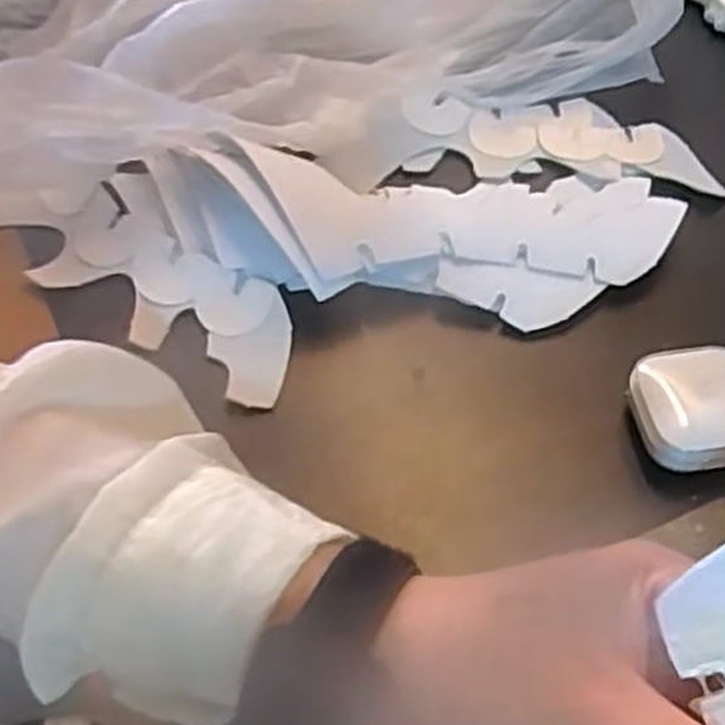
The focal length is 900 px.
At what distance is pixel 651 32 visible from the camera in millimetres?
476

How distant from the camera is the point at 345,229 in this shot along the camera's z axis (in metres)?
0.411

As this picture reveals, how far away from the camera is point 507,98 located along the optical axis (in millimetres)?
496

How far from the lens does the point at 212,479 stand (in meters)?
0.279

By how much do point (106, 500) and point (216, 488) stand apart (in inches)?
1.26

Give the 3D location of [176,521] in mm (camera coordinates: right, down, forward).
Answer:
(-53, 47, 268)

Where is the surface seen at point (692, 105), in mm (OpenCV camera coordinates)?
(190, -146, 510)

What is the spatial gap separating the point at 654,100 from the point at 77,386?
35.9cm

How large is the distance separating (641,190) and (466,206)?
9.0cm

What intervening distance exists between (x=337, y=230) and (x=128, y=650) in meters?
0.206

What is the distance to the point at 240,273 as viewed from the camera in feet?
1.350

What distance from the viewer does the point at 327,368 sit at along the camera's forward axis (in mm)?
397

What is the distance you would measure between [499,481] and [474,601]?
5.10 inches

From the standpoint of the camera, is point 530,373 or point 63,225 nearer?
point 530,373

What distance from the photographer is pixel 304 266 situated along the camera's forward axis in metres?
0.399

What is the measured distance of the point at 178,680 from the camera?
26.7 centimetres

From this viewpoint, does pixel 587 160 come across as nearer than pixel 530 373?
No

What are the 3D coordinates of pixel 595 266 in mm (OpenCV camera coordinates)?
(109, -44, 412)

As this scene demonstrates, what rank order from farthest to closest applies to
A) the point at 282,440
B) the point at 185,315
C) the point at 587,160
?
the point at 587,160
the point at 185,315
the point at 282,440

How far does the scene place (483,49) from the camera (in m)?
0.490

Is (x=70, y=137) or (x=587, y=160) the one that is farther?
(x=587, y=160)

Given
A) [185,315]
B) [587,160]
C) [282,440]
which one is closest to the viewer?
[282,440]

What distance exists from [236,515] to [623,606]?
0.114 meters
